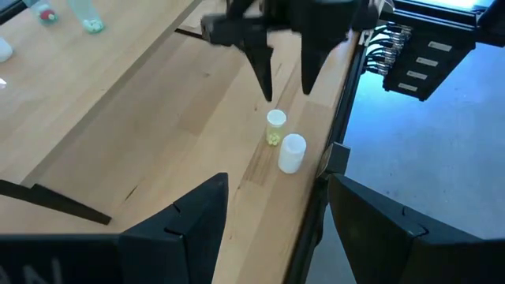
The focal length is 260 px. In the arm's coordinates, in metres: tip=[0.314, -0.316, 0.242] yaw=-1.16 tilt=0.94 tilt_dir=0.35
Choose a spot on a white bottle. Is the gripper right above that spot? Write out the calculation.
White bottle: at (5, 50)
Where the gripper would land: (248, 270)
Gap right in the image ≈ -0.284 m
Gap up in the image ≈ 0.200 m
Image right, in the arm's axes = (cos(yaw), sin(yaw)) = (cos(-1.16), sin(-1.16)) = (0.399, -0.917)
Image up, in the arm's axes = (-sin(yaw), cos(yaw)) = (0.917, 0.399)
Move = gap right × image right + gap up × image up = -0.284 × (0.399, -0.917) + 0.200 × (0.917, 0.399) = (0.070, 0.340) m
Target = tip + move = (0.314, -0.316) + (0.070, 0.340) = (0.384, 0.024) m
Distance to move = √(0.070² + 0.340²) = 0.347 m
Lined up (within 0.02 m)? 0.347 ≥ 0.02, so no
